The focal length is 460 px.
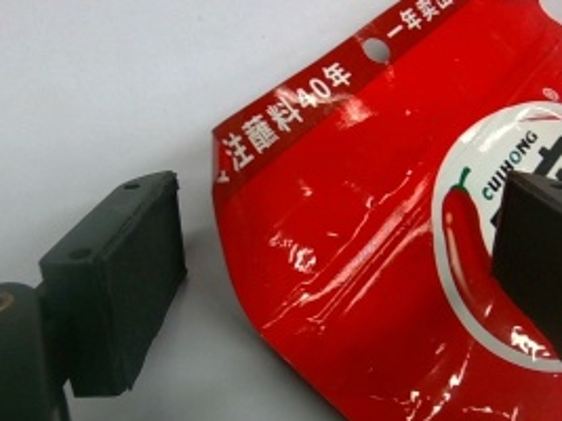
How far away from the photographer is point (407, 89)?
0.12 metres

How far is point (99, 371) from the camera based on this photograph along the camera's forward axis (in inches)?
2.79

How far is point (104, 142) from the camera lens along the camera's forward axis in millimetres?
114

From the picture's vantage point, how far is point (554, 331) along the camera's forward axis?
80 mm

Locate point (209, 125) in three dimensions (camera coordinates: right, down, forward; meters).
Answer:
(-0.018, -0.022, 0.121)

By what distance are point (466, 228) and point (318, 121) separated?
0.151ft

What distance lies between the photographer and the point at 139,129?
11.7 cm

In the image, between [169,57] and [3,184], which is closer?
[3,184]

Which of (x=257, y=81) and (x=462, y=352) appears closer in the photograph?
(x=462, y=352)

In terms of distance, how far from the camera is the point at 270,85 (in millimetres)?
130

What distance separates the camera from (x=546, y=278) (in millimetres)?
82

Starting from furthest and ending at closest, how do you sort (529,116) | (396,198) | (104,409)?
(529,116) → (396,198) → (104,409)

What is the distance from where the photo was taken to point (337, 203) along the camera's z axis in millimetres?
105

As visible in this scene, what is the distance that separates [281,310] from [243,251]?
1.4cm

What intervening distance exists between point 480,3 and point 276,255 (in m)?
0.11

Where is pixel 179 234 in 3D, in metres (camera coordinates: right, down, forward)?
(-0.020, 0.005, 0.093)

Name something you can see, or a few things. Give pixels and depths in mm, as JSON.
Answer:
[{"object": "red packet", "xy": [358, 211], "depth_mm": 106}]

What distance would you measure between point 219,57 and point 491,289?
9.6 cm
